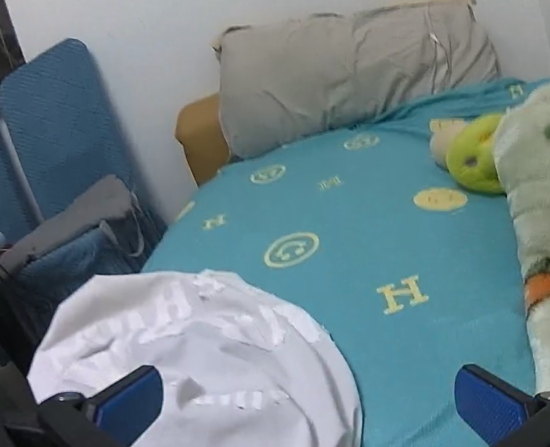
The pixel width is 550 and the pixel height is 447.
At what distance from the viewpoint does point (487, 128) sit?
21.21 inches

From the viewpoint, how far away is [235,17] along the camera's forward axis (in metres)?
1.169

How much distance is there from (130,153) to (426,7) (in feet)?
3.037

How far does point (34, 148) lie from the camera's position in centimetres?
127.2

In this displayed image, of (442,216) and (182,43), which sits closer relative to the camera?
(442,216)

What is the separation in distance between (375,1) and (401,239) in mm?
899

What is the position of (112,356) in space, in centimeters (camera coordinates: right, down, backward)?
(-14.1, 11.1, -36.4)

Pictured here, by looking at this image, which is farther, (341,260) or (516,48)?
(516,48)

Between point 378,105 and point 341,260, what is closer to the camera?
point 341,260

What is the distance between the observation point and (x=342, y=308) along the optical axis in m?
0.414

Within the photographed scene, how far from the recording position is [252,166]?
1012mm

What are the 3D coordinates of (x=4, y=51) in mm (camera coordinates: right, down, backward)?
(-933, -603, -1296)

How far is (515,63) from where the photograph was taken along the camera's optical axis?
1.146 meters

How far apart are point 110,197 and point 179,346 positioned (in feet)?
3.083

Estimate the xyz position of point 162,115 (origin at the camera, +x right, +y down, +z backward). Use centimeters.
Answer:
(-32.8, -31.6, -128.4)

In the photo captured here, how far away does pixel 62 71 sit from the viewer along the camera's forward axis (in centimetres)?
121.5

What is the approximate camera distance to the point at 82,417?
0.078 m

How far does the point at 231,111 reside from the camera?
109.0cm

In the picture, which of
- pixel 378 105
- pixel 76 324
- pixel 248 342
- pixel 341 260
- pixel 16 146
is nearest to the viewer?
pixel 248 342

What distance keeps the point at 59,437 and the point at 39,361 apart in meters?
0.373

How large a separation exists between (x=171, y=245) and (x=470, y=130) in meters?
0.500

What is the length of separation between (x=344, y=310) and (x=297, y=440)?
179 mm

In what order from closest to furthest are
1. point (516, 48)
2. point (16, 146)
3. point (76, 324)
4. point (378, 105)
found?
point (76, 324) → point (378, 105) → point (516, 48) → point (16, 146)
